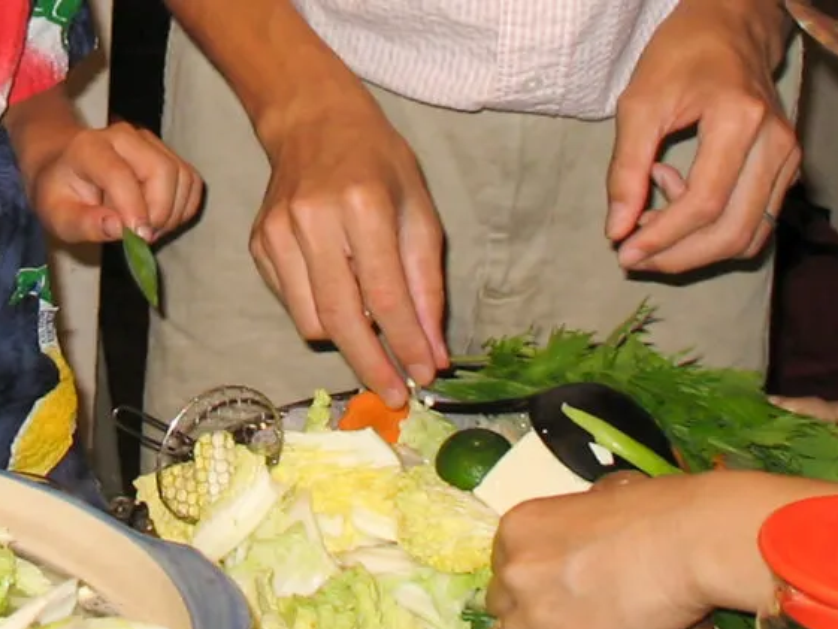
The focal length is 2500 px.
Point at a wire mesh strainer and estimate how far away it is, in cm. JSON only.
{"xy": [205, 442], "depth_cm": 135.4}
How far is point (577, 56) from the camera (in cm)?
150.7
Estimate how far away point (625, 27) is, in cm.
151.5
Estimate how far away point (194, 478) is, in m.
1.353
